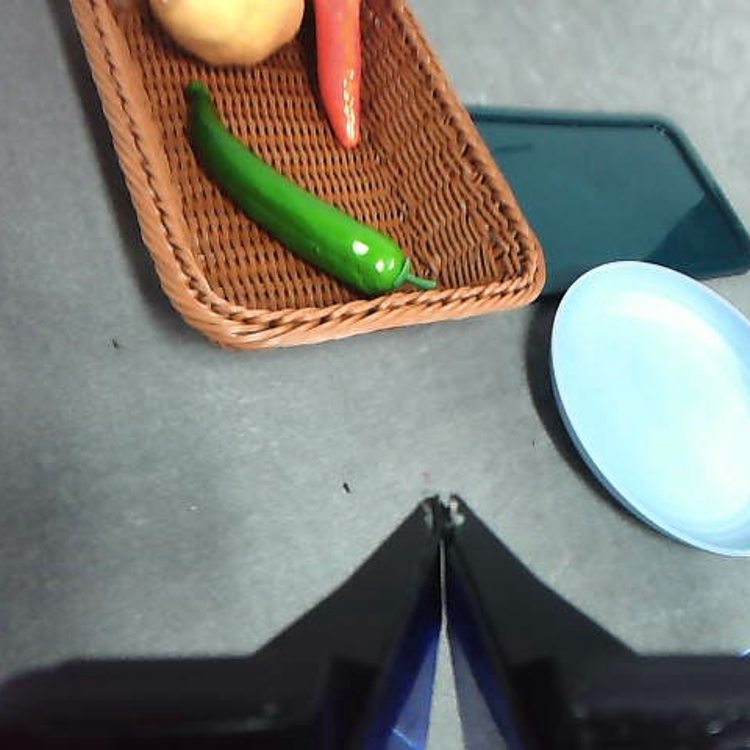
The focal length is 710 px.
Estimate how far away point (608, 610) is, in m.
0.36
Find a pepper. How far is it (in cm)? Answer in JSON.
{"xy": [294, 203], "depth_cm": 35.0}
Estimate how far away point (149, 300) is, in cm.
33.6
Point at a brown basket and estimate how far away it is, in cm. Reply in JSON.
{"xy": [164, 233], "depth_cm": 28.8}
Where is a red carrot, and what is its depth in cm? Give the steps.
Position in the image: (338, 64)
Edge pixels: (317, 74), (361, 73)
Apparent size = sqrt((361 - 317)**2 + (74 - 73)**2) = 44 px
Physical size ~ 2.5 cm
Depth = focal length * physical size / apparent size = 710 * 2.5 / 44 = 40.3 cm
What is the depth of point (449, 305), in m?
0.33
